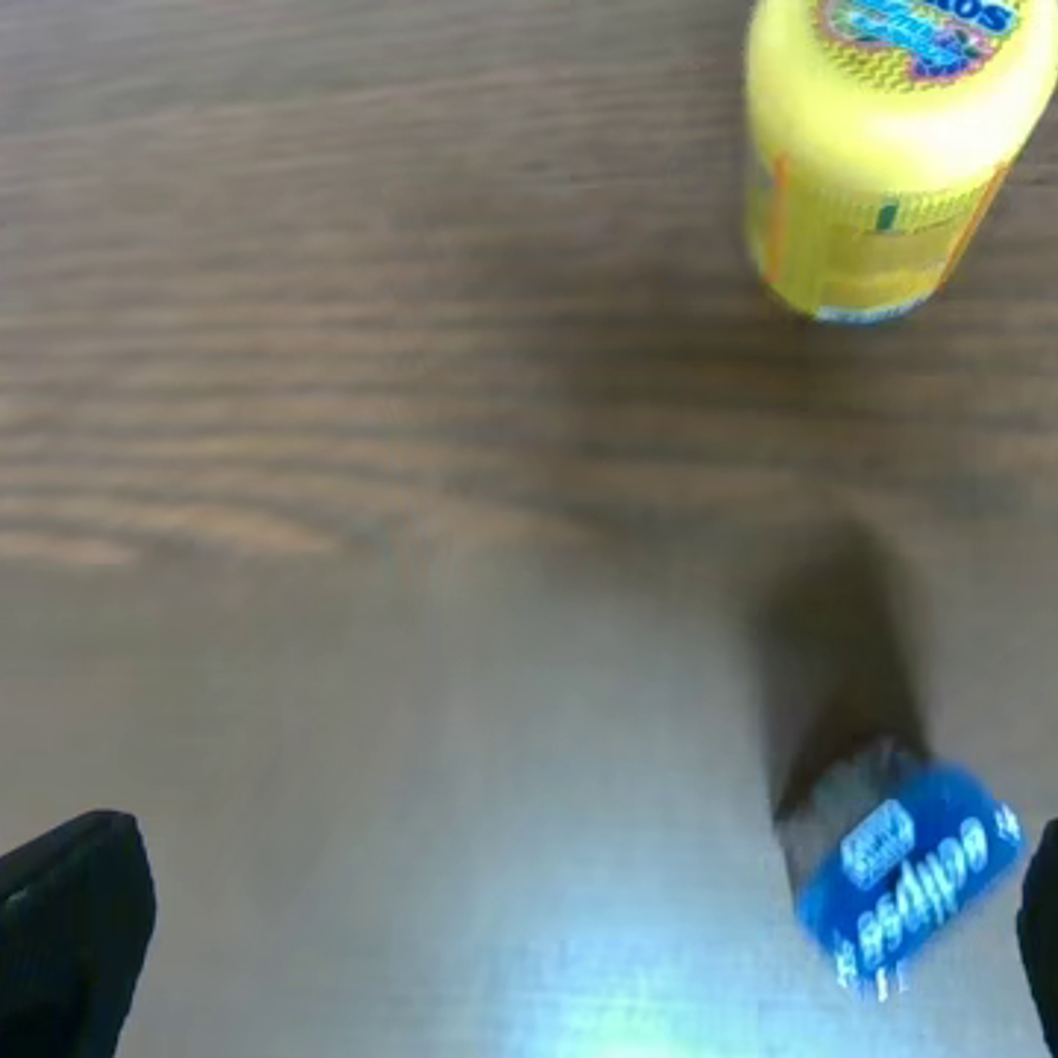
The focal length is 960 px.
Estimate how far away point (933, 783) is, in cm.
16.5
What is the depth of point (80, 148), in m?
0.300
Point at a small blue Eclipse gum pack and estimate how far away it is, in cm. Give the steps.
Pixel: (900, 839)
Opposite edges: (812, 936), (966, 770)
Size in pixels = √((966 − 812)² + (936 − 770)²) = 226 px
Physical size ≈ 3.9 cm
Depth = focal length × physical size ÷ size in pixels = 960 × 3.9 ÷ 226 = 16.6 cm
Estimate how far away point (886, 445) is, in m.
0.249
